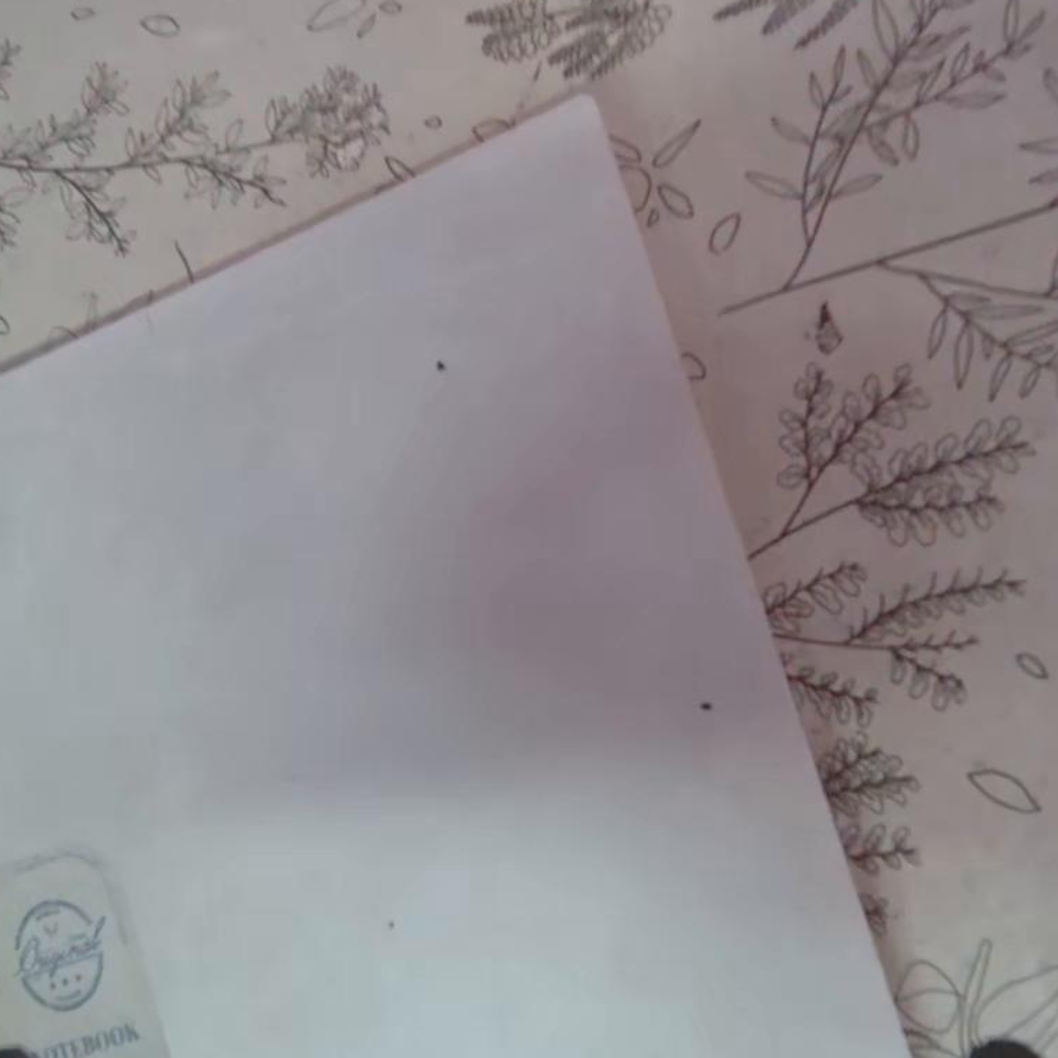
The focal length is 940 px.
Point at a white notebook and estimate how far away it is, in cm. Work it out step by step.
Location: (352, 647)
Opposite edges: (141, 964), (805, 746)
Size in the image = √((805 - 141)² + (964 - 746)²) = 699 px
Actual size ≈ 12.6 cm
Distance = focal length × actual size / size in the image = 940 × 12.6 / 699 = 16.9 cm
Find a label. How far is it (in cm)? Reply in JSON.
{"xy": [64, 959], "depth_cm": 17.9}
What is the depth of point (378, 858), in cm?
16.5
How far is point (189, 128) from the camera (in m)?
0.18
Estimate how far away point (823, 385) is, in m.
0.15
